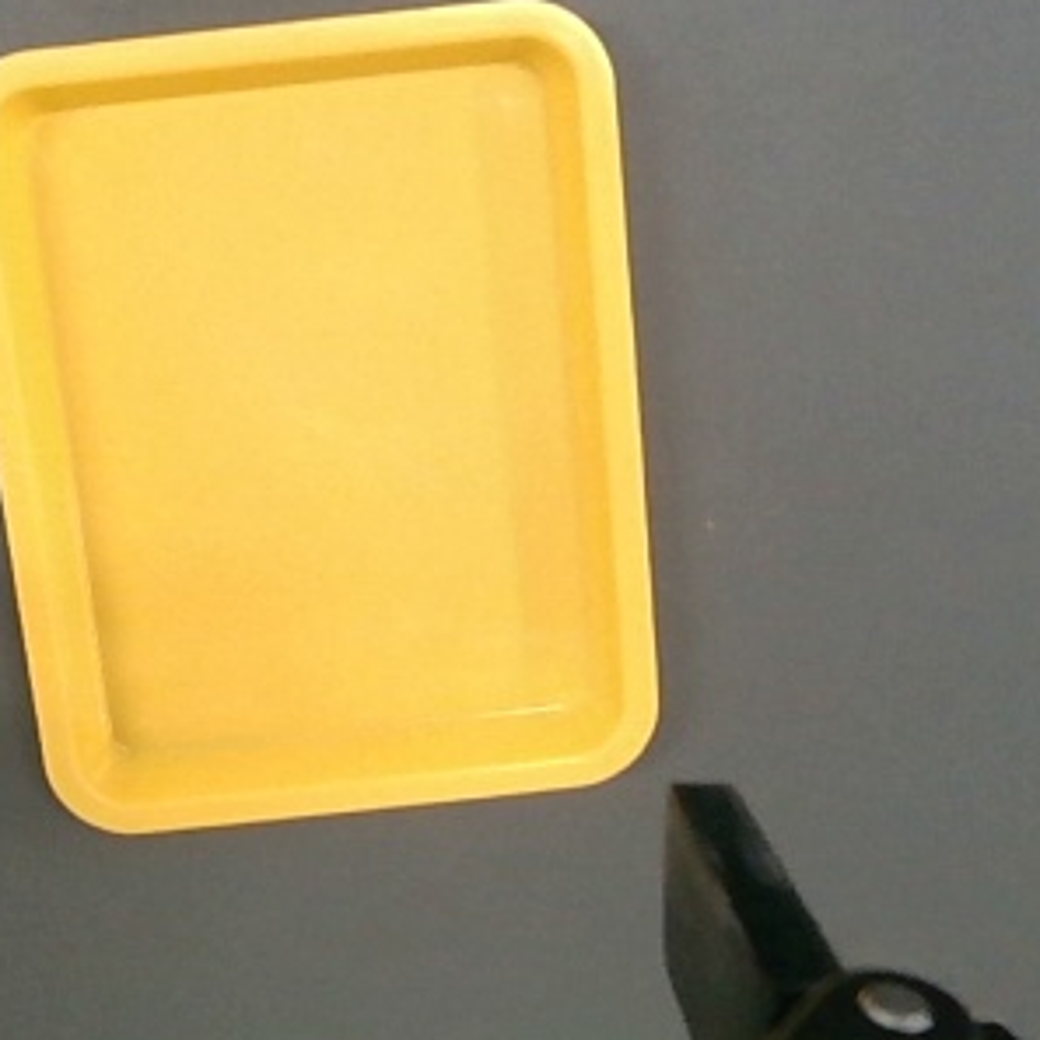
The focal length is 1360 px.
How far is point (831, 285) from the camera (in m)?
0.576
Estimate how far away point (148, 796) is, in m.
0.586
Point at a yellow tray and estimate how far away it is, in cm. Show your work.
Pixel: (302, 299)
Edges: (271, 25), (352, 812)
Size in the image = sqrt((352 - 271)**2 + (812 - 25)**2) = 791 px
Real size ~ 33.2 cm
Distance from the camera = focal length * real size / size in the image = 1360 * 33.2 / 791 = 57.1 cm
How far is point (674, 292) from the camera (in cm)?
57.7
